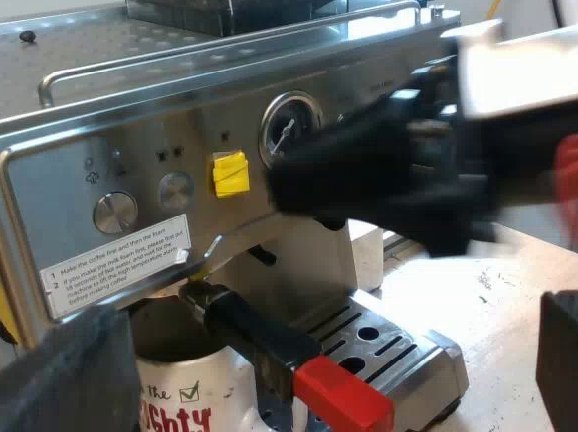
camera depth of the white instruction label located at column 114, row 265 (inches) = 11
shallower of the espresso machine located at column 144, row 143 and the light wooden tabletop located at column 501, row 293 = espresso machine
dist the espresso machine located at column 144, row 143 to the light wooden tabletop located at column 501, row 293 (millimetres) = 502
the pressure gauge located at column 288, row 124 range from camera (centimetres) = 32
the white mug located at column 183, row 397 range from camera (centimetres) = 37
